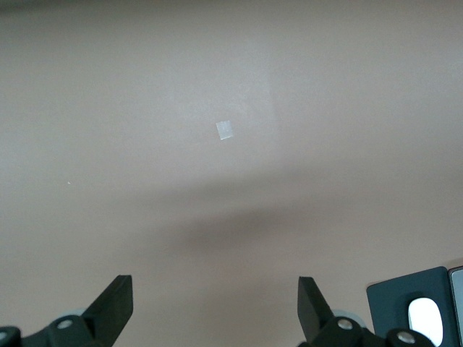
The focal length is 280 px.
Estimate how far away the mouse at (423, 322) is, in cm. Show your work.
Physical size ~ 6.2 cm
Endpoints: (409, 324), (441, 321)
Apparent size = sqrt((441 - 409)**2 + (324 - 321)**2) = 32 px
Depth = focal length * physical size / apparent size = 280 * 6.2 / 32 = 54.2 cm
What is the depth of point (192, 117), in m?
0.492
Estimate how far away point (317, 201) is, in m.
0.518
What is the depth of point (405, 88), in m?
0.496
